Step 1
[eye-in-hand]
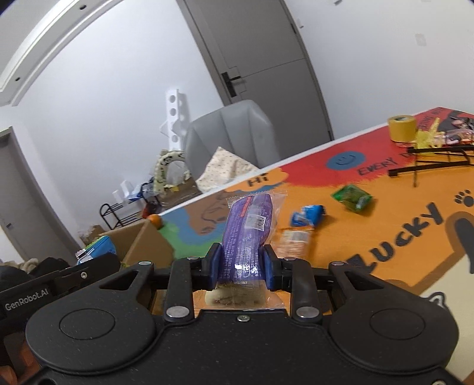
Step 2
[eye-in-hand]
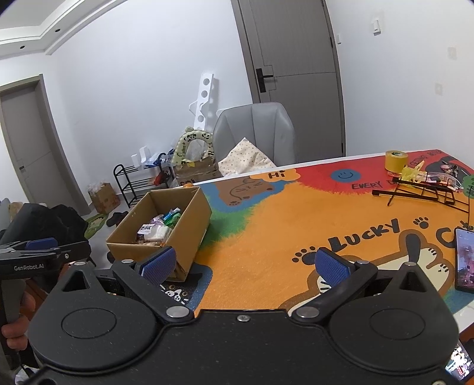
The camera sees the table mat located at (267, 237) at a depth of 0.460m.
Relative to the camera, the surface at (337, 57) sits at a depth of 1.643m.
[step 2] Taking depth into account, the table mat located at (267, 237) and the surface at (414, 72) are 1.084m apart.
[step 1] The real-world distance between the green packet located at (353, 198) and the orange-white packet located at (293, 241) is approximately 0.115m.
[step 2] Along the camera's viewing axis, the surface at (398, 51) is 0.779m out.
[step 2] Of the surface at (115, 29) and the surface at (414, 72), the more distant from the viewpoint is the surface at (115, 29).
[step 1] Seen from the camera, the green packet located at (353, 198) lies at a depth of 0.304m.
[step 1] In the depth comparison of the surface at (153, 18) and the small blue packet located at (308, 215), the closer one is the small blue packet located at (308, 215).
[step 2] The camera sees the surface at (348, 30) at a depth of 1.224m.
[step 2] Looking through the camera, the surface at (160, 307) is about 0.058m away.
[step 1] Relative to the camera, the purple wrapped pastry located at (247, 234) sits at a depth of 0.141m.
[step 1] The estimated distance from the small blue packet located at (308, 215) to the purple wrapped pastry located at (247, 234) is 0.197m.
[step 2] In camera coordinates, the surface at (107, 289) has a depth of 0.078m.
